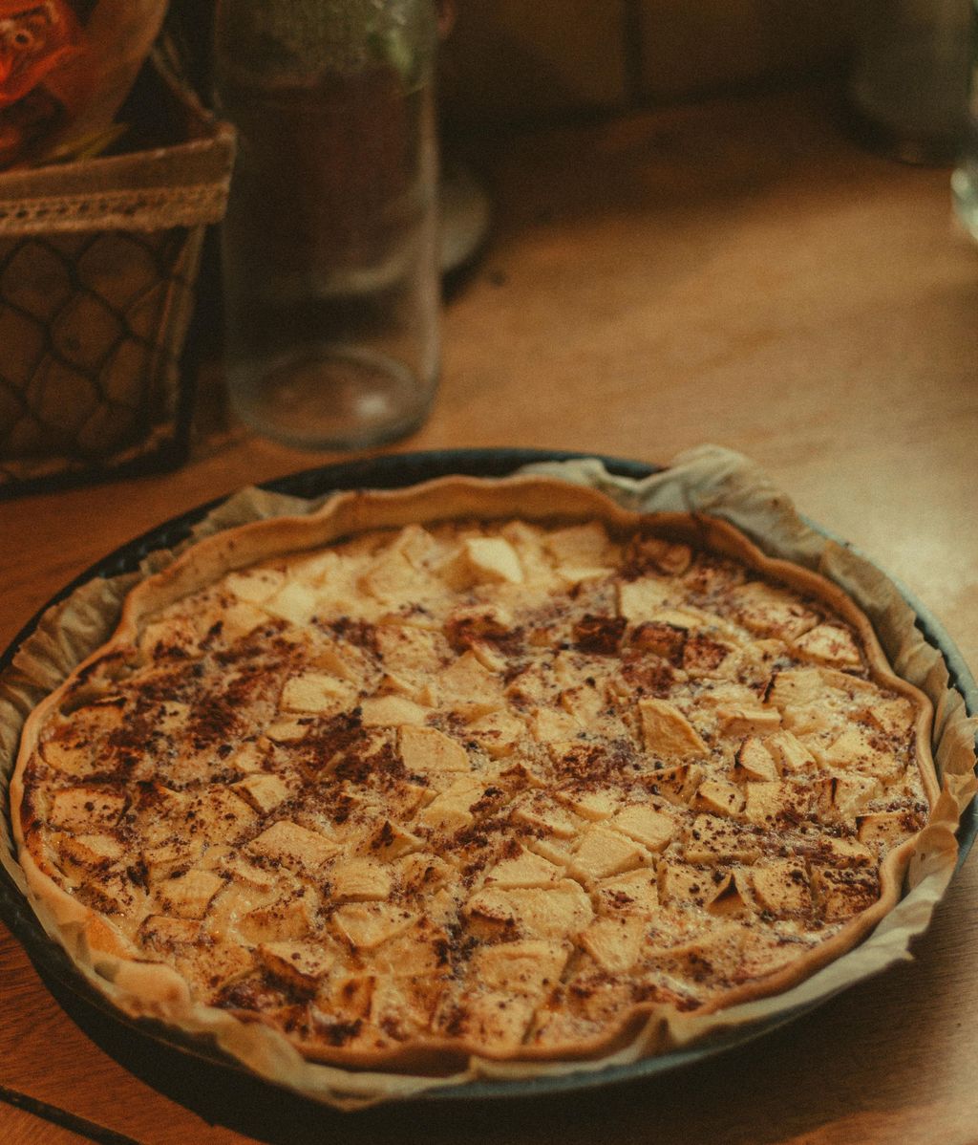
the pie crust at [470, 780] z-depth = 0.624 m
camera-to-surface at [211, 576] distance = 0.703 m
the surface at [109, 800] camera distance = 0.621 m
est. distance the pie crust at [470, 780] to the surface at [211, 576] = 0.132 m
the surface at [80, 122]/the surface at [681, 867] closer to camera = the surface at [681, 867]
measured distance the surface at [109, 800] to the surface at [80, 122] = 0.233 m
